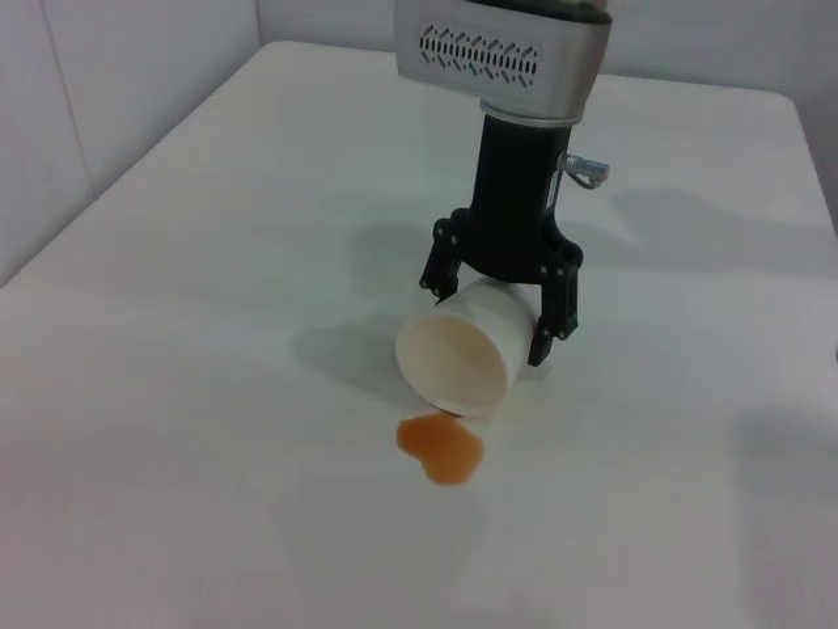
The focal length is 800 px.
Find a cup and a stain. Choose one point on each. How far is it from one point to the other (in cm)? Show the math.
Cup: pixel (458, 357), depth ≈ 46.1 cm
Stain: pixel (443, 450), depth ≈ 46.3 cm
Offset in the image plane ≈ 5.5 cm
Depth offset = 46.3 − 46.1 = 0.2 cm
Total distance = √(offset in the image plane² + depth offset²) = √(5.5² + 0.2²) = 5.5 cm
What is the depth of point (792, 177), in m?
0.736
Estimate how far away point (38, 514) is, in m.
0.420
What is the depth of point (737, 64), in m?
0.867
